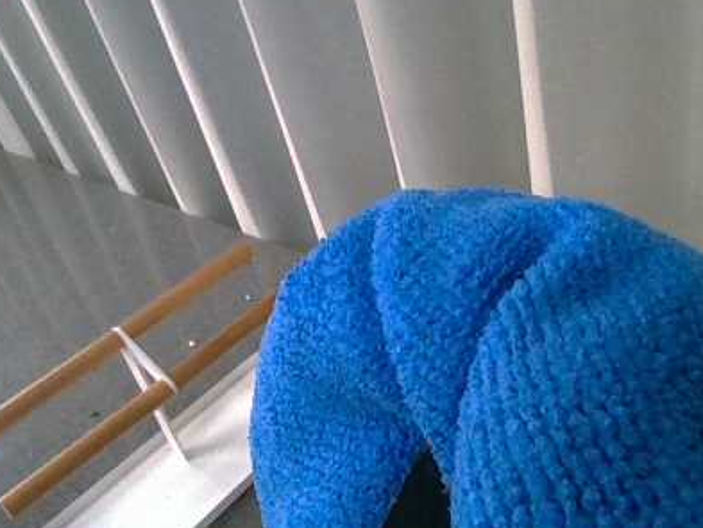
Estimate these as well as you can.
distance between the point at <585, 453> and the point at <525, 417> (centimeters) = 0.7
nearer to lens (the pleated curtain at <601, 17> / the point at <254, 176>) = pleated curtain at <601, 17>
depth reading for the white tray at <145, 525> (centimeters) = 53.3
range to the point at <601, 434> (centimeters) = 6.5
